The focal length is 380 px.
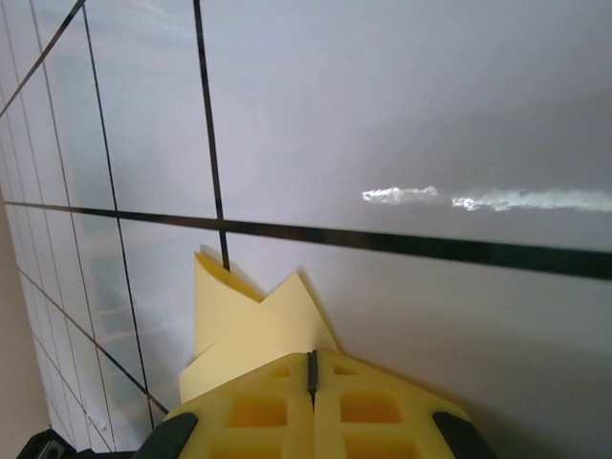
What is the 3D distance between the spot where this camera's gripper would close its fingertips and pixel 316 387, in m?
0.023

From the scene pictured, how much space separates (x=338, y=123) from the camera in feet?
0.257

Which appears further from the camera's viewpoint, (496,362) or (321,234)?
(321,234)

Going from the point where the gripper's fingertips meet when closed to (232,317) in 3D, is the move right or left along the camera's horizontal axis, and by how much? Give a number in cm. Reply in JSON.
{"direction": "left", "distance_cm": 2.5}

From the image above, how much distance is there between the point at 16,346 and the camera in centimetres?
60.1

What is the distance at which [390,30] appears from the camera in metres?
0.066

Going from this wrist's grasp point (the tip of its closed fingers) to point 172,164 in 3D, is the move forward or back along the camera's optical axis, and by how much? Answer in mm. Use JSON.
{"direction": "forward", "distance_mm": 43}

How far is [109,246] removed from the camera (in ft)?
0.686

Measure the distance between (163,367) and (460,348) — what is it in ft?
0.510

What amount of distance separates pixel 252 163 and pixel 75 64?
0.531 ft

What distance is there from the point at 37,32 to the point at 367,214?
276 millimetres

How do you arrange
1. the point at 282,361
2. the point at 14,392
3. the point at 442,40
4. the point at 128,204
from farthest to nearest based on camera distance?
1. the point at 14,392
2. the point at 128,204
3. the point at 282,361
4. the point at 442,40

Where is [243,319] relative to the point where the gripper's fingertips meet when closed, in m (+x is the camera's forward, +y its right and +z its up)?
(0.023, -0.021, 0.008)

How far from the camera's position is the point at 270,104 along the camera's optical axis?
0.093m

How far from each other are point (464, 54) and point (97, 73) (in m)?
0.177

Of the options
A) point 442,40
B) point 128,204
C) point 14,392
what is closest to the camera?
point 442,40

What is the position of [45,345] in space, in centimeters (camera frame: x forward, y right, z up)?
(50.1, -34.9, -15.0)

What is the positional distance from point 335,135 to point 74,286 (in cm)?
29.6

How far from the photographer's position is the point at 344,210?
0.081 m

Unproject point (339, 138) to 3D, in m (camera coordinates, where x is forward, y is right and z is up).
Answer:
(0.079, 0.007, 0.020)

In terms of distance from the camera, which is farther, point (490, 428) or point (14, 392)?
point (14, 392)

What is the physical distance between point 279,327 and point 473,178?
6.5 centimetres

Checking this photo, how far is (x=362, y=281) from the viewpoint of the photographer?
0.081 m

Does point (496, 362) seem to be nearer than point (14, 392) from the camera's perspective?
Yes

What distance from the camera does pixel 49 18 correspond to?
0.217 meters

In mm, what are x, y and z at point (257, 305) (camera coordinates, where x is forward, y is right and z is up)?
(109, -14, -21)

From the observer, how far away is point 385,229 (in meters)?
0.075
